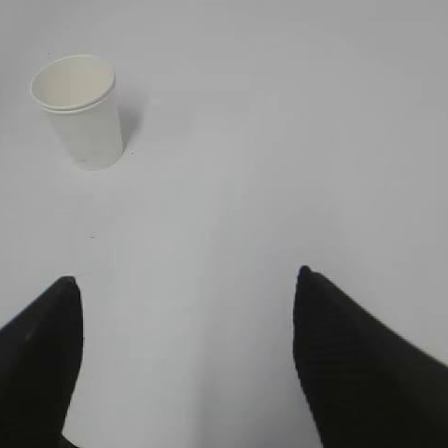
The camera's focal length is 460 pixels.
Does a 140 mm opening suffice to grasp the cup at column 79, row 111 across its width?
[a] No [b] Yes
b

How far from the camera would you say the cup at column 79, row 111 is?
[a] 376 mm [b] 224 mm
a

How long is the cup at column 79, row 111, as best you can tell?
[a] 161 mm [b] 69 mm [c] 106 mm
c

